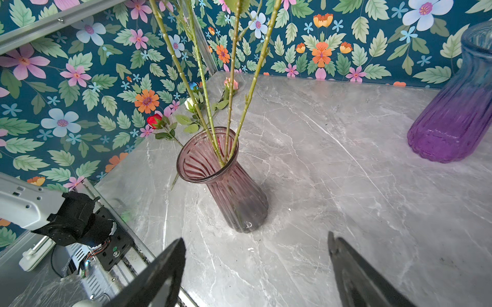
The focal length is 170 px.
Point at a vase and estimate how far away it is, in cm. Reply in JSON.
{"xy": [239, 197], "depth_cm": 30.3}
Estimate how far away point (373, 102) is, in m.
0.515
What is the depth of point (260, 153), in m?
0.511
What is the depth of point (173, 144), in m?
0.651
